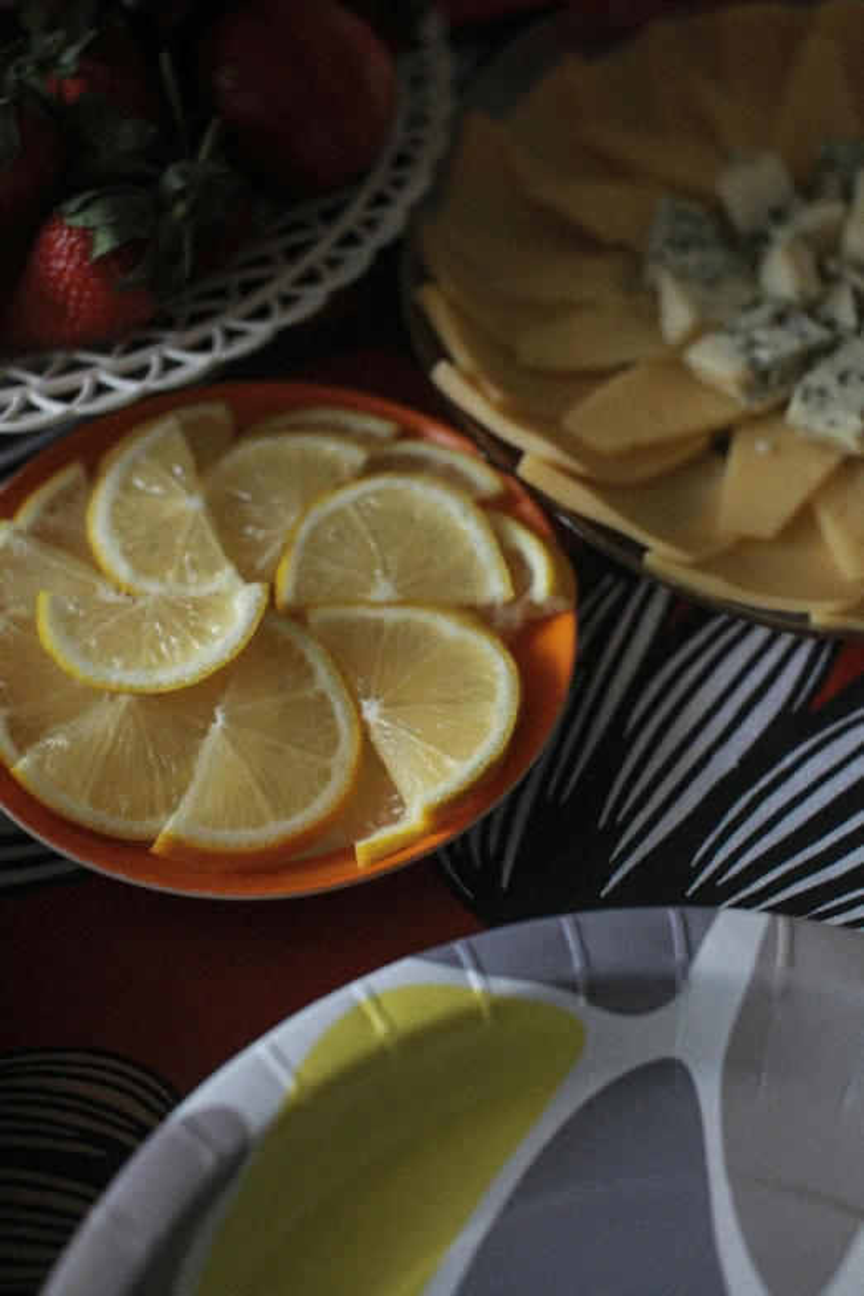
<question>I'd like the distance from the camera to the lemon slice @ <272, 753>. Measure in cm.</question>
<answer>43.0</answer>
